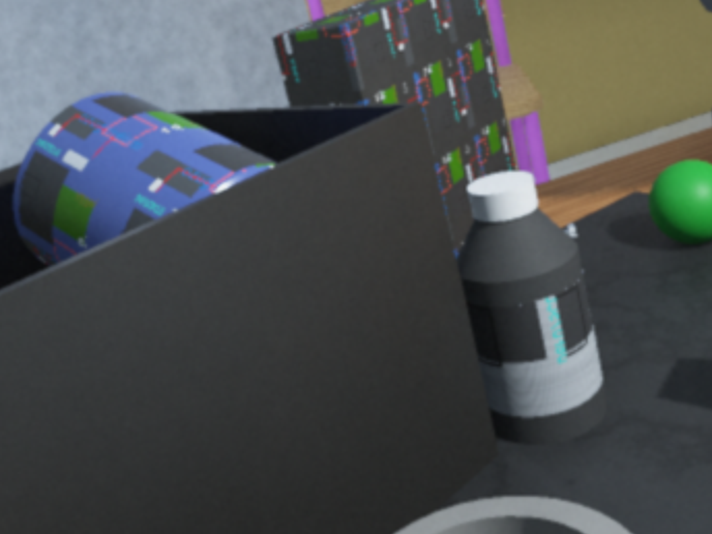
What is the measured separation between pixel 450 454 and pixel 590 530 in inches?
4.77

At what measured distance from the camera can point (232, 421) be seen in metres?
0.354

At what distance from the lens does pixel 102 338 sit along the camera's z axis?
314 mm

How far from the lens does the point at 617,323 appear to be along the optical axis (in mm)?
558

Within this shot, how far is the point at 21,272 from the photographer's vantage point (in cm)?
49.9

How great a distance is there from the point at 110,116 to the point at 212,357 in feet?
0.420

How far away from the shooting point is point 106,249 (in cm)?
31.2

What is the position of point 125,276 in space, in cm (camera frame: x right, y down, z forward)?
(-7.4, 0.3, 31.8)

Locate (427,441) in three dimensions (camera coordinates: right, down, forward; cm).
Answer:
(3.0, 7.4, 42.9)

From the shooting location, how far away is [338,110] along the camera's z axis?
438 mm

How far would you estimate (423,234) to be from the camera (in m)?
0.416

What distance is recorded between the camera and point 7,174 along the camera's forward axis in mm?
488

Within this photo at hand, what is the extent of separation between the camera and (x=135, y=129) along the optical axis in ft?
1.325

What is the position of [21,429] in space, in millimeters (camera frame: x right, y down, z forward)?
(-99, 48, 299)
